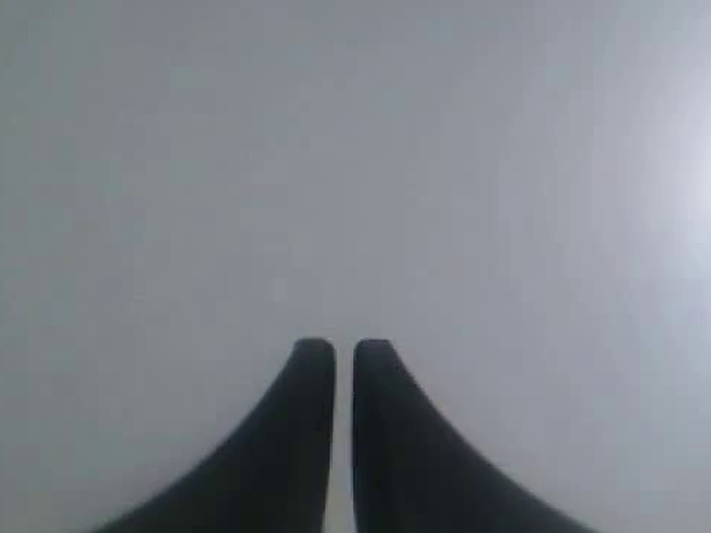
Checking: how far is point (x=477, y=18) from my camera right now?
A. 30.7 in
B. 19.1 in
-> B
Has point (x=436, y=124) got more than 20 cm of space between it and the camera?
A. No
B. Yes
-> B
